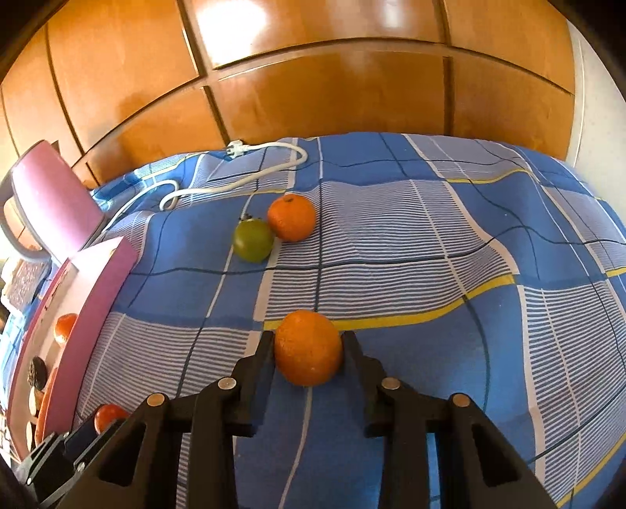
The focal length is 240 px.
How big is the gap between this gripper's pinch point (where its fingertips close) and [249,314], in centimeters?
5.0

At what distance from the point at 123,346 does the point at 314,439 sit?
0.552 ft

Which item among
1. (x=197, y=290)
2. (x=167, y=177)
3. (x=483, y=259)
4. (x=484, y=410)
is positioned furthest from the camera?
(x=167, y=177)

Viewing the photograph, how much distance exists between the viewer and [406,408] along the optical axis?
0.203 feet

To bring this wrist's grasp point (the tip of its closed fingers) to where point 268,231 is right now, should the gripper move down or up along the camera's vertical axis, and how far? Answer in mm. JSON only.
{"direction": "up", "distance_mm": 67}

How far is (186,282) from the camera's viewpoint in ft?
0.616

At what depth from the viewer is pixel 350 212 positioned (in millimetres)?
206

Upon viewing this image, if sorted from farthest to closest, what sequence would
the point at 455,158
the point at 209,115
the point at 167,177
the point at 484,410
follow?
the point at 167,177, the point at 209,115, the point at 455,158, the point at 484,410

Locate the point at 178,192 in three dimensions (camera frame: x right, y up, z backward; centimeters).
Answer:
(-14.9, 9.2, -23.9)

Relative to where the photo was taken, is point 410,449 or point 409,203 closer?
point 410,449

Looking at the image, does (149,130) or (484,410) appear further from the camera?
(149,130)

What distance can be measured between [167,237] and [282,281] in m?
0.155

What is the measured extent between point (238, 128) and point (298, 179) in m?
0.202

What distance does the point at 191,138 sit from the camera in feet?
1.173

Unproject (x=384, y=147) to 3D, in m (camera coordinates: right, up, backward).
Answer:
(0.104, 0.169, -0.282)

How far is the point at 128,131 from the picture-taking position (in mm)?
324

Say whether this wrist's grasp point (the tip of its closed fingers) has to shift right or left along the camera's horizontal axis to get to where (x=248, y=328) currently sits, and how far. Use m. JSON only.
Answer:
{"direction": "left", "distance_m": 0.039}

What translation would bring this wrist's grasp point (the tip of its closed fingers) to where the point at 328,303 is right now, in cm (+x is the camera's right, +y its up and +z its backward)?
(1.2, 1.7, -2.3)

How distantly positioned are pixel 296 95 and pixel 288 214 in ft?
0.880

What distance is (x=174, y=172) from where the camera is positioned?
37.4cm

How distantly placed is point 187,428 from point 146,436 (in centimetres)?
1.8

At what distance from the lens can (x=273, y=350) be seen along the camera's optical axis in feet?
0.355

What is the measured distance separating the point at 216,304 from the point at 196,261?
2.29 inches

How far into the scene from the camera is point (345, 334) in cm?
11.3

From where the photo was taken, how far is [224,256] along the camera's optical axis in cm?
19.9

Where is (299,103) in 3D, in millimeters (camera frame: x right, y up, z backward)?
(-13, 269, -318)

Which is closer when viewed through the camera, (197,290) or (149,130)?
(197,290)
